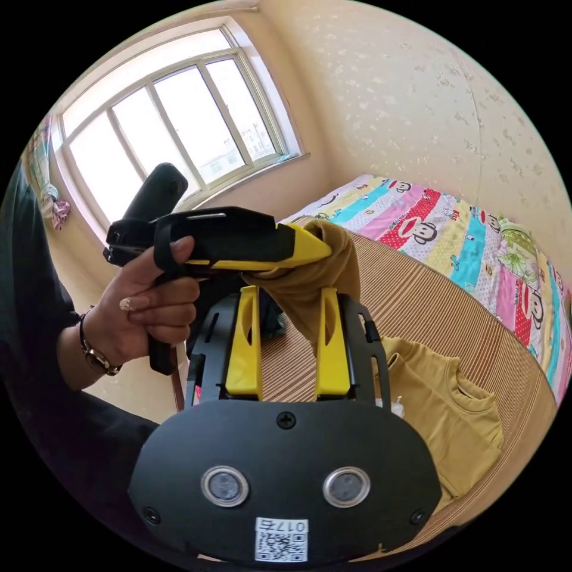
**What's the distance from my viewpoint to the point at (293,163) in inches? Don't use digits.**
forty-seven inches

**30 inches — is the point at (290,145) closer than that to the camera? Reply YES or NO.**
NO

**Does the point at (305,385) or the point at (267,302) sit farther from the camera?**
the point at (267,302)

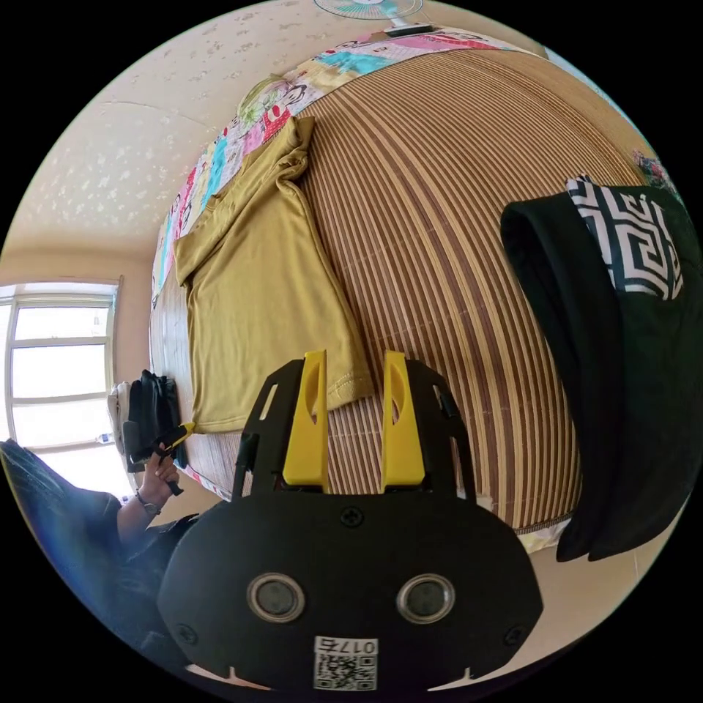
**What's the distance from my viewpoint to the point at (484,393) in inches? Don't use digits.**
six inches

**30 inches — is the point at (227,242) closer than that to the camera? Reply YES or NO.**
YES

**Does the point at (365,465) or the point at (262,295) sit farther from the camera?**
the point at (262,295)

